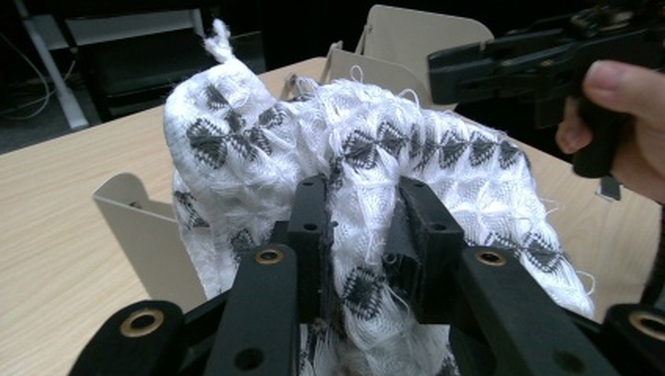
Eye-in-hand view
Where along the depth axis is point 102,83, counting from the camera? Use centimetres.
Point 102,83 sits about 101.3 cm away.
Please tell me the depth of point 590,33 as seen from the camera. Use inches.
Roughly 7.9 in.
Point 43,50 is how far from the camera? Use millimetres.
The camera is 1539 mm from point 43,50.
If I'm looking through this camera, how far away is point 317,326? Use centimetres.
About 8.7 cm.
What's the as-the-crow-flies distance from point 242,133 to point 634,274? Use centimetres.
It comes to 39.7 cm.
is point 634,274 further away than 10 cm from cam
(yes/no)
Yes
